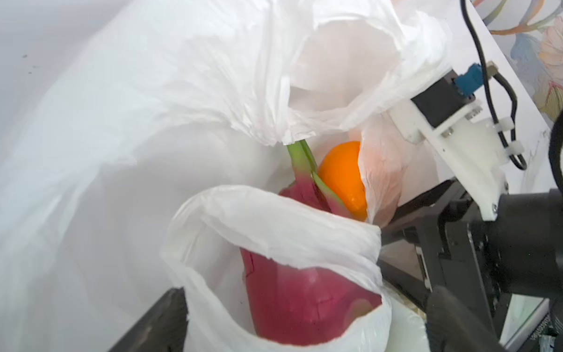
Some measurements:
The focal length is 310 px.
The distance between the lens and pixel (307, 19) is 14.6 centimeters.
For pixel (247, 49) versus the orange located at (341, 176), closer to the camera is pixel (247, 49).
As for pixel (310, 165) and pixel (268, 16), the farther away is pixel (310, 165).
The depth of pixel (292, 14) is 14.5 centimeters.
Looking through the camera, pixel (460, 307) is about 8.3 centimeters away.
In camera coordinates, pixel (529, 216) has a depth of 17.3 centimeters.
